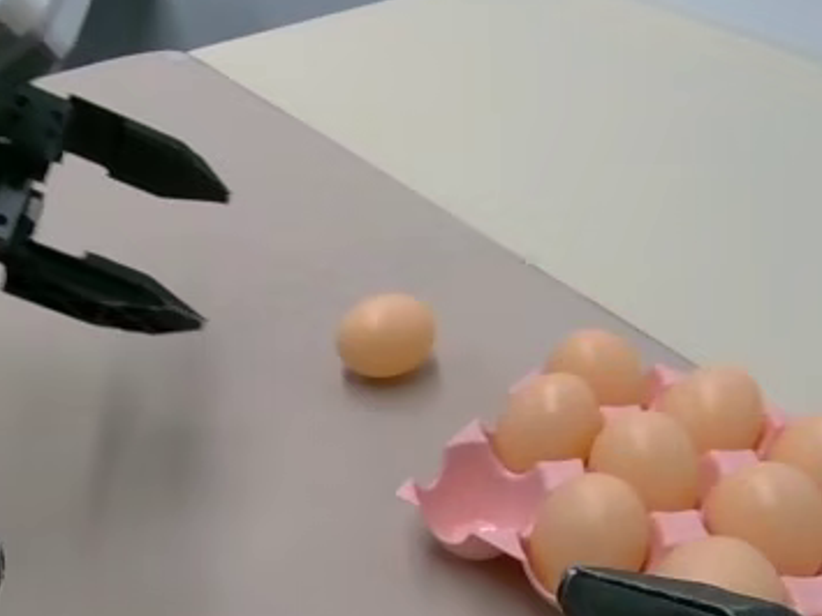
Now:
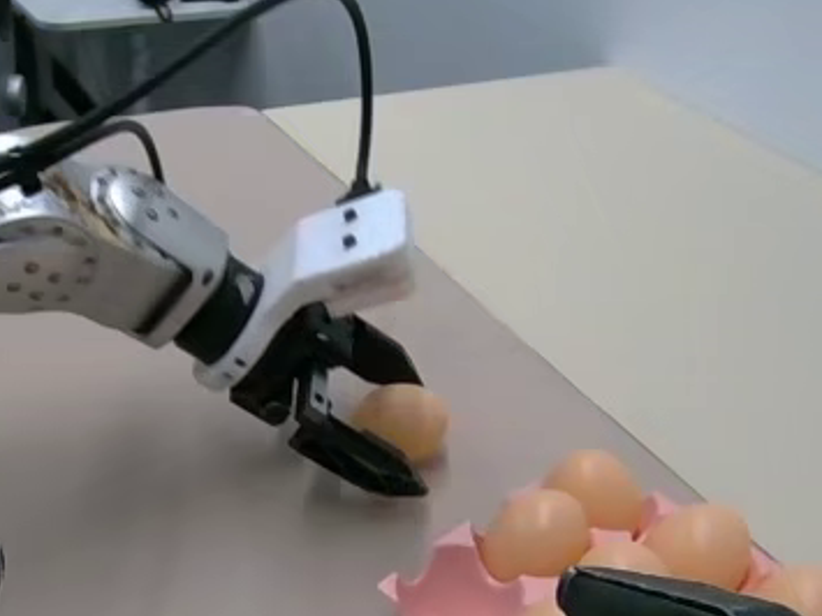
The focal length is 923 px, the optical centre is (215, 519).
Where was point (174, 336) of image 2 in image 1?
moved
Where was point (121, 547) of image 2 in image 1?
[125, 497]
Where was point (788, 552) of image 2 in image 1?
[793, 406]
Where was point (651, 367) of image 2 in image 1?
[625, 247]
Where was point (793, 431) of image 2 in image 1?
[776, 290]
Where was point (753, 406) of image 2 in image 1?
[733, 271]
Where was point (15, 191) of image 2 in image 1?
moved
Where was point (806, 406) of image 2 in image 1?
[785, 263]
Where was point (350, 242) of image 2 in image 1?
moved
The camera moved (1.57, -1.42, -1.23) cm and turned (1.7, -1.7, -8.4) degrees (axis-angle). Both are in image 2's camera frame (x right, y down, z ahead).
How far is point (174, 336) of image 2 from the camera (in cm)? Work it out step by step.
In image 1: it moved, so can't triangulate
Depth by eye ≈ 40.2 cm
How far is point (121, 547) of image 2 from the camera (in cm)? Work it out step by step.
In image 1: (125, 497)
Lens distortion: small
Corrected for the turn = (125, 497) rotated by (-1.7, 1.7, 8.4) degrees = (155, 513)
Shift in x = 155 - 121 = 34 px
Pixels from centre = 155 - 215 = -60 px
Depth = (focal length · move right - pixels from centre · move ahead) / shift = (923 · 1.57 - (-60) · (-1.23)) / 34 = (1449.11 - 73.8) / 34 = 1375.31 / 34 = 40.5 cm
